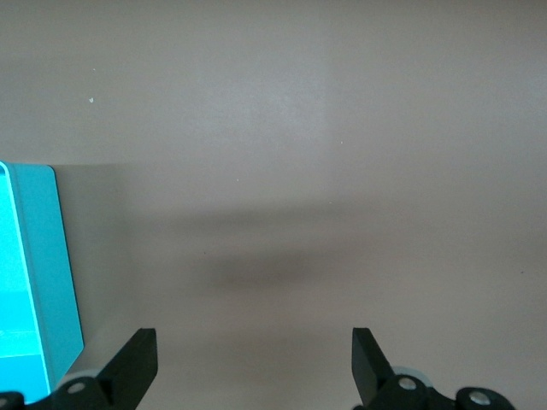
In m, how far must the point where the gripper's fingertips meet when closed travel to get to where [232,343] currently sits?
0.42

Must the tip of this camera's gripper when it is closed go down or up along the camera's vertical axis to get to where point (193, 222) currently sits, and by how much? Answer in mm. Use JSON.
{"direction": "up", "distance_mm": 41}

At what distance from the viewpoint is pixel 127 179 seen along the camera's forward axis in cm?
49.2

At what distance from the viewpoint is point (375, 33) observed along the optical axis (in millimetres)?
470

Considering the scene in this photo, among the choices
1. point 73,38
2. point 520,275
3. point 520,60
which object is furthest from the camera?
point 520,275

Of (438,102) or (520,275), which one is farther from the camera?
(520,275)

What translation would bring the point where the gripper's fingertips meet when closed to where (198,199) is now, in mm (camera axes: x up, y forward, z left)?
(76, 338, 107)

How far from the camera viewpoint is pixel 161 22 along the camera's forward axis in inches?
17.89

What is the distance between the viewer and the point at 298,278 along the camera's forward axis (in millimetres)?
532

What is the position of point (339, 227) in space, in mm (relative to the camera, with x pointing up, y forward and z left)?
(-30, 520, -100)

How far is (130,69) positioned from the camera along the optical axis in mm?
464

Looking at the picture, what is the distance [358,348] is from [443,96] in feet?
1.54

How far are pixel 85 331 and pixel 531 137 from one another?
769 mm

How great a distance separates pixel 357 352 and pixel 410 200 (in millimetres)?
422

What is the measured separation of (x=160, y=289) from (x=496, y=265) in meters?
0.55

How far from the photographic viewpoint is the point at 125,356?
0.402ft

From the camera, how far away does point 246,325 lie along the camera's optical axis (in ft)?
1.78

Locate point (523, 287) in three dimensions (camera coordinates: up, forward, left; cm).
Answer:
(-13.3, 55.4, -41.8)

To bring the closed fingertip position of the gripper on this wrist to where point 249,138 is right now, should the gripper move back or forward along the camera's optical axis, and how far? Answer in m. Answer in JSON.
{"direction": "forward", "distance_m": 0.324}

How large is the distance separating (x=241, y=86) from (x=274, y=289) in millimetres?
314

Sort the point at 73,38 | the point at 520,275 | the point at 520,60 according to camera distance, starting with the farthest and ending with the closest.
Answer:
the point at 520,275, the point at 520,60, the point at 73,38

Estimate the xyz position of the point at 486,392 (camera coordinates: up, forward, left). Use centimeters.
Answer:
(-5.4, 9.6, -6.1)

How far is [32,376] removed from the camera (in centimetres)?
48.7

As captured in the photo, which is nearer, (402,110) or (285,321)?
(402,110)

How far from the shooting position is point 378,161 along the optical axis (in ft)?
1.65

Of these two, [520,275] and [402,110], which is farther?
[520,275]

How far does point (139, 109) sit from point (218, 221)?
0.650 feet
